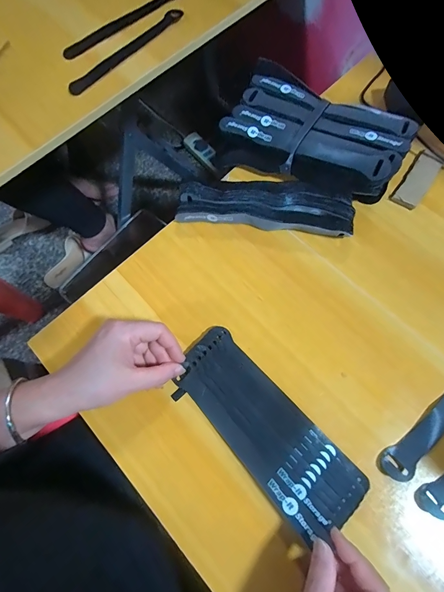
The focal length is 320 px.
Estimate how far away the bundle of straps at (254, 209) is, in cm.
37.7
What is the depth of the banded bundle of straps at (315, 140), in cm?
39.1
